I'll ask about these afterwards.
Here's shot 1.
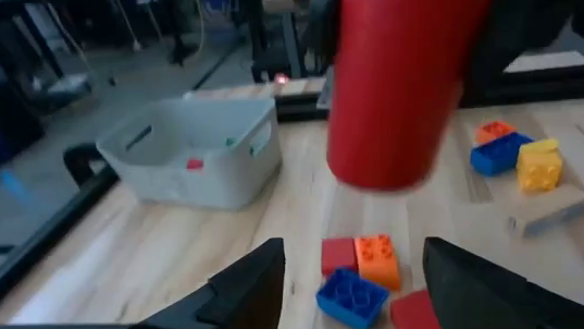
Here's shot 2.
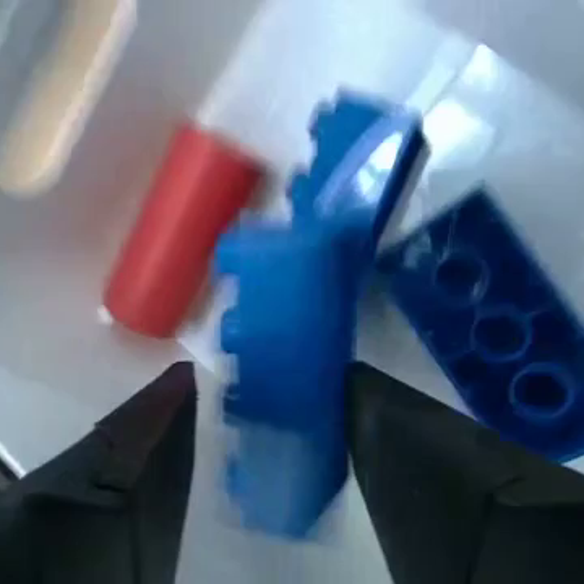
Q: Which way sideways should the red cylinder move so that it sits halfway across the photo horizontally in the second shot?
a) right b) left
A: a) right
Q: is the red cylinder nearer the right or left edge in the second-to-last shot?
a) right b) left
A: a) right
